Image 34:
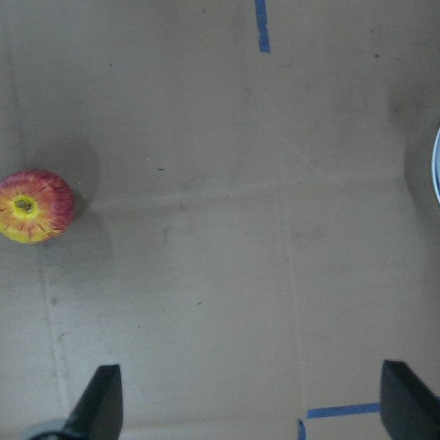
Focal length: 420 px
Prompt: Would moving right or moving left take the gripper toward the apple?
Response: Left.

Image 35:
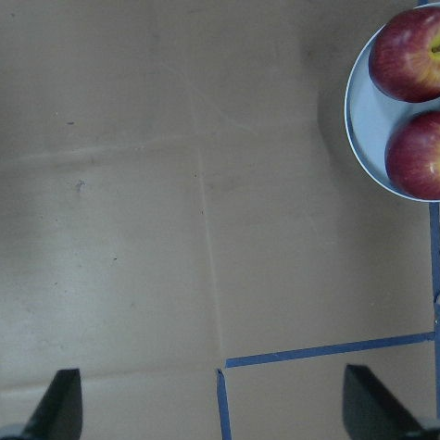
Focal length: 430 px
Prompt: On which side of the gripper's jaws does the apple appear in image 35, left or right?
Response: Right.

